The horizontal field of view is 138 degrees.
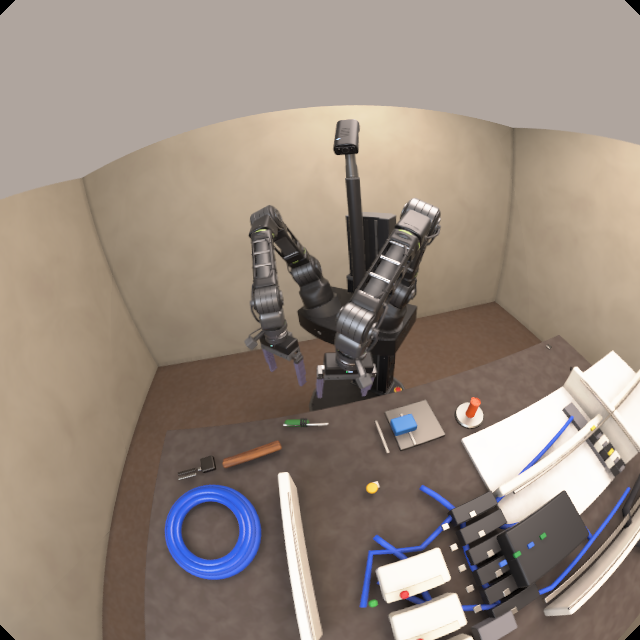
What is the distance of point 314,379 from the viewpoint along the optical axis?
200.6 cm

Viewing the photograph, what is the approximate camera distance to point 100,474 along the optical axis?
43.38 inches

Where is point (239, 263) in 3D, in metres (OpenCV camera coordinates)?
(-0.612, -0.429, 1.931)

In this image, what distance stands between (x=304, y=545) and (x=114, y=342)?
2013mm

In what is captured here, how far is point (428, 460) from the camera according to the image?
678mm

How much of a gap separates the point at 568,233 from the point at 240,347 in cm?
303.9

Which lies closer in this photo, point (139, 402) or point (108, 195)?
point (108, 195)

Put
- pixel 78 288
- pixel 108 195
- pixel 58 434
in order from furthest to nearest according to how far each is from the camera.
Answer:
pixel 108 195
pixel 78 288
pixel 58 434

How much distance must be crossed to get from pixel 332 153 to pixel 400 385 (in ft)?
5.275

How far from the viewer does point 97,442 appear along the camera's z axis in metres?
1.192

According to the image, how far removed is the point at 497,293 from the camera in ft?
8.269

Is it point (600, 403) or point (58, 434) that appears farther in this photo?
point (58, 434)

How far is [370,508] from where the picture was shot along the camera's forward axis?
586 mm

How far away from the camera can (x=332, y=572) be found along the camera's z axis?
444 mm

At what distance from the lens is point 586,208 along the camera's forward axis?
1.145m

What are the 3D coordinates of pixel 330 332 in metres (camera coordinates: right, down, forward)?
(0.041, 0.048, 1.028)

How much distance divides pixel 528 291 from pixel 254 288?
102.50 inches

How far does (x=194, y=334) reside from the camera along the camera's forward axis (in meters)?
2.188

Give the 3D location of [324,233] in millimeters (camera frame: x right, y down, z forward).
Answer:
(34, -647, 1921)

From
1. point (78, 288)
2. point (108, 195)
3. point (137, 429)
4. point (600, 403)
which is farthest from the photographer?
point (137, 429)

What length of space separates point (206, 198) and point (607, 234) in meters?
2.921

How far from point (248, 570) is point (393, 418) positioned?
646mm

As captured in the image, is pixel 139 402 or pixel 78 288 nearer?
pixel 78 288
